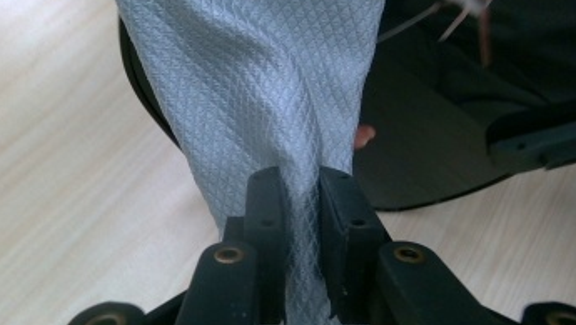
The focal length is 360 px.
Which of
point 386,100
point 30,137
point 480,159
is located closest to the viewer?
point 386,100

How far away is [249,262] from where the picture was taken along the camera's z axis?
0.07m

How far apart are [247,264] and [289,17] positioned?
6.9 centimetres

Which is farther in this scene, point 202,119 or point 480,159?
point 480,159

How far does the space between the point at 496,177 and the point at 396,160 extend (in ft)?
0.18

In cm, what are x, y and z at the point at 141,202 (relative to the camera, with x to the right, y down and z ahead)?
(-9.4, 2.6, 22.5)

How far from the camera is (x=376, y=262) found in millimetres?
75

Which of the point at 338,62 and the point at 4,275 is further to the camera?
the point at 4,275

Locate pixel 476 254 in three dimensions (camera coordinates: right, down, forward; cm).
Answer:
(12.6, 6.2, 24.9)

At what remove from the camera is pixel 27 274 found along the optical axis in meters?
0.20

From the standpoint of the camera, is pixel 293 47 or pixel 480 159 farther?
pixel 480 159

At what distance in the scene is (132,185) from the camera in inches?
8.95

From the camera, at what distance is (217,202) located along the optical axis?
0.369 feet

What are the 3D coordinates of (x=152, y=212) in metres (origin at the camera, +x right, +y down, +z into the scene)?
(-0.086, 0.032, 0.224)

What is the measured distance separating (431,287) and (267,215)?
0.113 feet

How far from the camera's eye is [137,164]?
0.764 ft

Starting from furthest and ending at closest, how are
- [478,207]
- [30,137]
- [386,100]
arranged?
[478,207] > [30,137] > [386,100]

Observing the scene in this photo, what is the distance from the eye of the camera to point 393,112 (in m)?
0.17

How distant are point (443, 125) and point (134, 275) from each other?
0.617 feet

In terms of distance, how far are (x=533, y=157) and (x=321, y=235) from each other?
0.13 m

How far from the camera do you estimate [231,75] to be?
0.10 m

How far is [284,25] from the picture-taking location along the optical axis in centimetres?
10.1

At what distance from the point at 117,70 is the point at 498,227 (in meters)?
0.29
